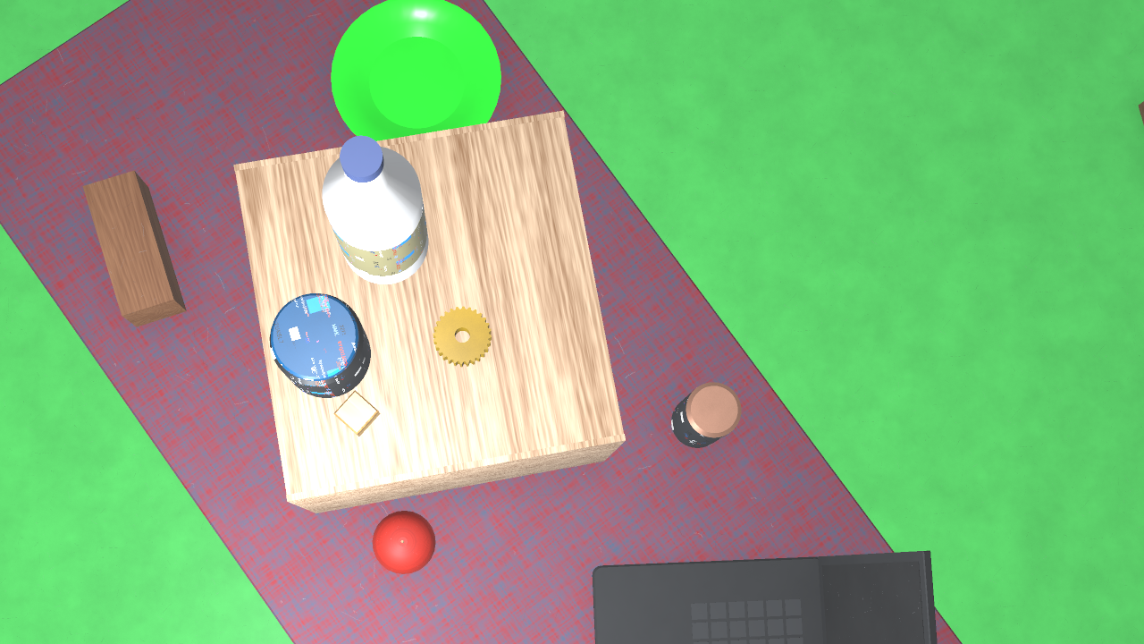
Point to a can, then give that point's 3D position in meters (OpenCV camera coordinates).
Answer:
(706, 415), at (0.127, 0.089, 1.592)

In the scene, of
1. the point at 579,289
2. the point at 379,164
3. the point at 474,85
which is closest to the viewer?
the point at 379,164

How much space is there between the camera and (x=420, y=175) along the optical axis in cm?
148.7

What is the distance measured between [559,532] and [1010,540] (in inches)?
39.23

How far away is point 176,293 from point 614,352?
0.446 meters

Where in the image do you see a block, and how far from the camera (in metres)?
(357,413), 1.425 metres

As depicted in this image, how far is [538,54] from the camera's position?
2521 millimetres

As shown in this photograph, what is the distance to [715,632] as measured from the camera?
66.20 inches

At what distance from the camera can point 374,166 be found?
1179 mm

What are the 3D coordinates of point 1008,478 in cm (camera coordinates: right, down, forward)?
(64.0, 23.0, 246.1)

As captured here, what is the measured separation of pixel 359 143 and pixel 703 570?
0.694 m

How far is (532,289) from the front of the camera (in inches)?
58.15

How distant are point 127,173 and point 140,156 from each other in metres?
0.081

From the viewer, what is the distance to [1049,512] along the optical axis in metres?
2.457

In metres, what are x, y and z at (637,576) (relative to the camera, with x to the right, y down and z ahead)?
(0.066, 0.255, 1.687)

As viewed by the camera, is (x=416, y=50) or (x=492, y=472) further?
(x=416, y=50)

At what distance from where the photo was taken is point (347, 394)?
1.454 metres

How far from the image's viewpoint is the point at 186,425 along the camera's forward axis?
5.570 feet

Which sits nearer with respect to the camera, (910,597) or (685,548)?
(910,597)
